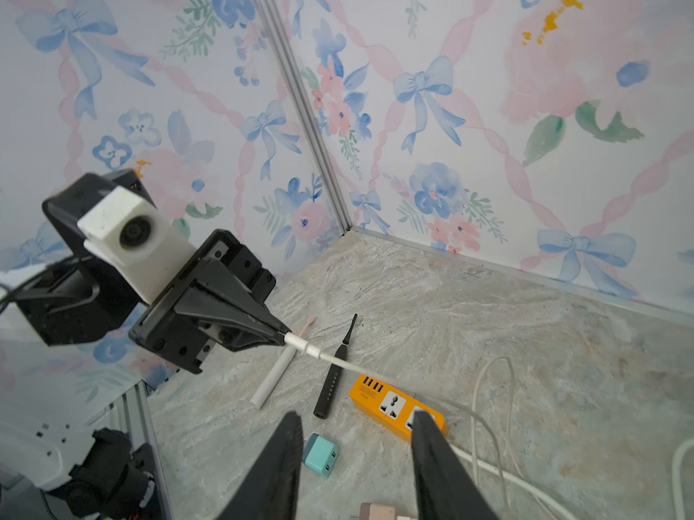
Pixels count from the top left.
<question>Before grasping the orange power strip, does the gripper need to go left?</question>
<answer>Nope</answer>
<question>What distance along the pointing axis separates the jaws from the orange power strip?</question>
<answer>0.252m</answer>
